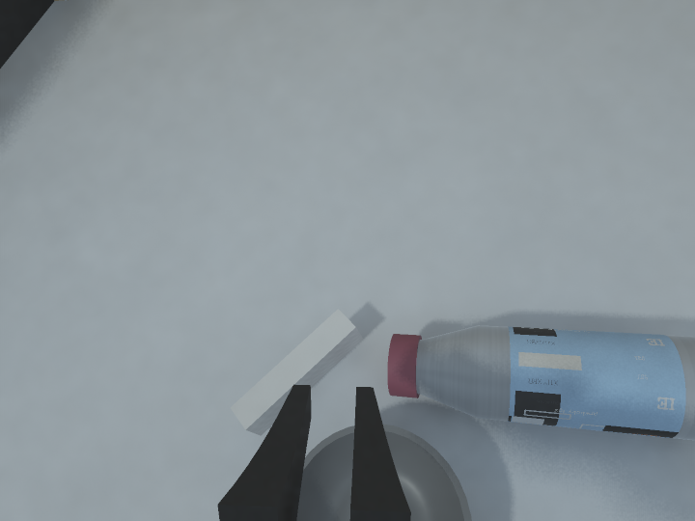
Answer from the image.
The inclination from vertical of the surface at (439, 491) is 36°.
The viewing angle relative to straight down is 31°.
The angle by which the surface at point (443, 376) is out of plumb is 57°.
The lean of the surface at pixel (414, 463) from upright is 38°.
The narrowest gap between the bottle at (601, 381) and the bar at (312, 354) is 2.2 cm.
